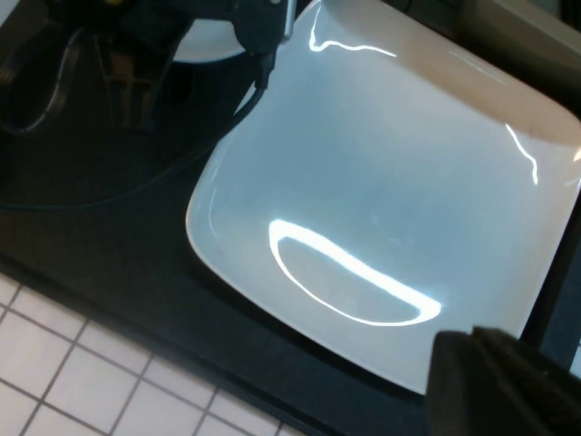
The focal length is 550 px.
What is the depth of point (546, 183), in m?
0.411
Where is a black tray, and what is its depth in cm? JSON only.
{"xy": [106, 258], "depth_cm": 36.7}
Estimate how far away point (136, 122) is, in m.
0.318
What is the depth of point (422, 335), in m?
0.379
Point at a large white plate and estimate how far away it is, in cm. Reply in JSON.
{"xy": [383, 200], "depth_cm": 39.8}
